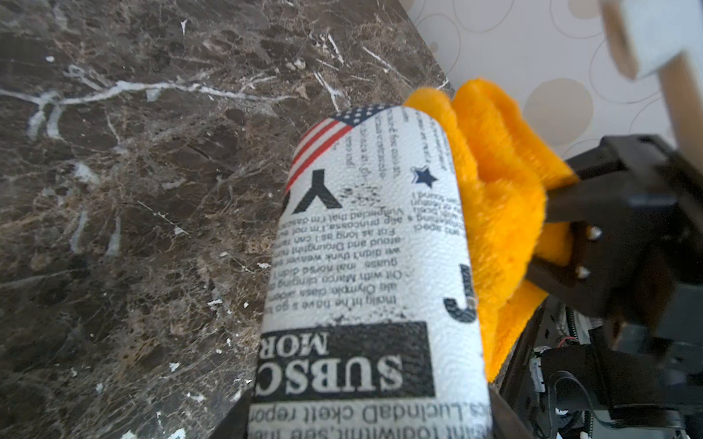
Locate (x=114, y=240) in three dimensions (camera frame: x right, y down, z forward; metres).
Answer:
(-0.138, 0.012, 0.199)

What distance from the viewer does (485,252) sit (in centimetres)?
11.8

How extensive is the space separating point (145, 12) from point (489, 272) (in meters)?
0.31

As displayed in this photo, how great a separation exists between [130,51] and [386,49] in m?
0.33

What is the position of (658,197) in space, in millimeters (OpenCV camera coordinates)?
(121, -8, 122)

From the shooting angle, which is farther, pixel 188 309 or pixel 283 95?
pixel 283 95

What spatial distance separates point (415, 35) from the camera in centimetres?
54.2

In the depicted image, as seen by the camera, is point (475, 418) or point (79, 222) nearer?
point (475, 418)

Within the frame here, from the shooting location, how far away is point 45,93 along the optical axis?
208mm

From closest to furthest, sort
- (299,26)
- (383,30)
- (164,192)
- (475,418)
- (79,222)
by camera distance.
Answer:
(475,418) < (79,222) < (164,192) < (299,26) < (383,30)

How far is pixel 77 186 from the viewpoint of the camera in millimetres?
199

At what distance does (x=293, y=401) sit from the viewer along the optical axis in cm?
7.4

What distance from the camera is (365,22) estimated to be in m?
0.46

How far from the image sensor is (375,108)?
119 mm

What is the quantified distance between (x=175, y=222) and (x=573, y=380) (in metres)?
0.39

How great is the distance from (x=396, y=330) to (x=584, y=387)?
1.157ft

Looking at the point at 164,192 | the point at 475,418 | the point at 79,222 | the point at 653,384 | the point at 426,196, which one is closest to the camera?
the point at 475,418

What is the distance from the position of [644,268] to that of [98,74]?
1.080ft

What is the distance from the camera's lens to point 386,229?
0.09 m

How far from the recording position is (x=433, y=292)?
0.08m

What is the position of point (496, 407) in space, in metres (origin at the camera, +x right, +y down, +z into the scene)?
(0.035, 0.042, 0.076)

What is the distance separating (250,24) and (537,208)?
0.32 m

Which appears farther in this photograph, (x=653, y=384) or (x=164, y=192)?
(x=653, y=384)
